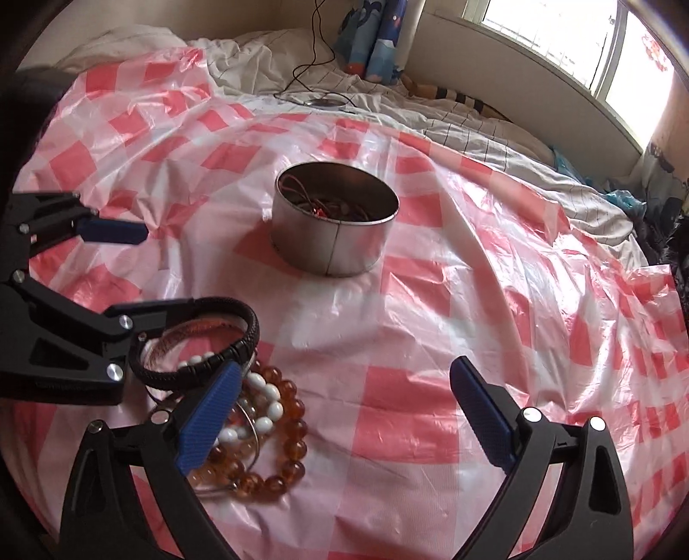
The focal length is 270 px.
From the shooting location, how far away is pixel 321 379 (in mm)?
143

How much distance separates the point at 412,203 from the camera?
0.286 metres

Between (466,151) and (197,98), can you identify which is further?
(466,151)

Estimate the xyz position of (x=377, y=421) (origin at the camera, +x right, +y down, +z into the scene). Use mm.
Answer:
(17, 71, 129)

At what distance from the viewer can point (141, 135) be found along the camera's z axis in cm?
24.5

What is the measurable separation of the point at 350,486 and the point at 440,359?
97mm

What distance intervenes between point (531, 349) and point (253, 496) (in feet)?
0.738

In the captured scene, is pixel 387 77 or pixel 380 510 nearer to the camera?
pixel 380 510

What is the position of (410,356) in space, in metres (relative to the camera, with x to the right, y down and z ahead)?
(0.040, 0.042, 0.159)

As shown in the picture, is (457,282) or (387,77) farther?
(387,77)

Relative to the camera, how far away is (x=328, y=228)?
0.167 m

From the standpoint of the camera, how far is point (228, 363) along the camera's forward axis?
0.328ft

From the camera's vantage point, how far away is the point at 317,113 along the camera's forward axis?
0.459m

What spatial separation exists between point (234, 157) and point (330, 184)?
0.129 metres

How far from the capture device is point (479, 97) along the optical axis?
72.1cm

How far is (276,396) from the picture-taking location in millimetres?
127

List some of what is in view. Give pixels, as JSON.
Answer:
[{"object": "window", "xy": [560, 34]}, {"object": "blue patterned curtain", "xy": [374, 38]}, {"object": "round metal tin", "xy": [336, 219]}, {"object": "black braided bracelet", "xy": [245, 344]}]

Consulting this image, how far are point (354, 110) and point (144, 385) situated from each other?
2.159ft
